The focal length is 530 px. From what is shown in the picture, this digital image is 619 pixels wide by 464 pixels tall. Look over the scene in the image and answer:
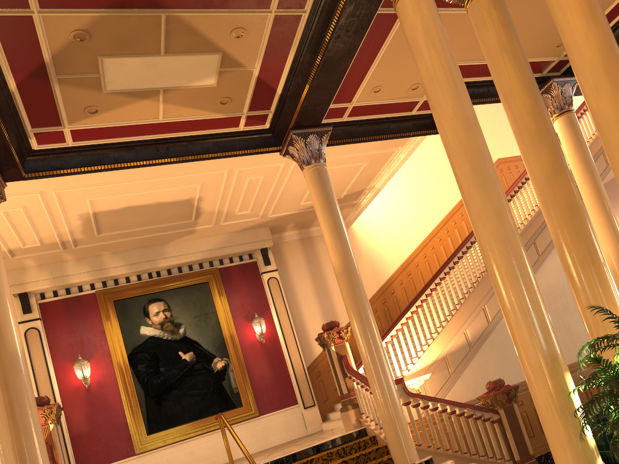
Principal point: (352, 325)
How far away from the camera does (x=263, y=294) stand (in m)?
12.0

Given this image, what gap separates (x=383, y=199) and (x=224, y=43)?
852 cm

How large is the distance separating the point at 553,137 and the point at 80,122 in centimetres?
543

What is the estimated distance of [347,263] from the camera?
24.3 ft

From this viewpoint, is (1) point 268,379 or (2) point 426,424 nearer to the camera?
(2) point 426,424

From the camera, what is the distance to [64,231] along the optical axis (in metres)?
9.18

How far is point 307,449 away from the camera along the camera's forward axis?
7725mm

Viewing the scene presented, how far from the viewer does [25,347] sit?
33.0ft

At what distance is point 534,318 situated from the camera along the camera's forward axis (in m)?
4.29

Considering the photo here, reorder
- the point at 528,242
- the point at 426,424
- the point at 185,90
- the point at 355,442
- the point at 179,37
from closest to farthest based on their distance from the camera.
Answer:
the point at 179,37 < the point at 185,90 < the point at 355,442 < the point at 426,424 < the point at 528,242

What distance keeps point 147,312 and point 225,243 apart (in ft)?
7.21

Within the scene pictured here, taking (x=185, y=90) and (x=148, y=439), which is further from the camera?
(x=148, y=439)

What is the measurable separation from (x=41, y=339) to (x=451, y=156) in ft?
29.5

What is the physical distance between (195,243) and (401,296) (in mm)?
5248

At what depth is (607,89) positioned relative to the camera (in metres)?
4.08

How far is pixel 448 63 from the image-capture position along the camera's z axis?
4.60m

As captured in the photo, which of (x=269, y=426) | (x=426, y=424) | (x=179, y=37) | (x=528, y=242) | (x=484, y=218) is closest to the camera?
(x=484, y=218)

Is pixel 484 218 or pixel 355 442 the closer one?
pixel 484 218

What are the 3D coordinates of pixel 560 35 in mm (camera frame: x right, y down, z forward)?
(1703, -2406, 4364)

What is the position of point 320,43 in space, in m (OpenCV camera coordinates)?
(-0.40, -3.24, 6.05)

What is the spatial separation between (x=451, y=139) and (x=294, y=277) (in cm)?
841

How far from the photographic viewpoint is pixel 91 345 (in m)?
10.6

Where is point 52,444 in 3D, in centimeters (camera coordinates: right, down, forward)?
(-382, 154, 678)
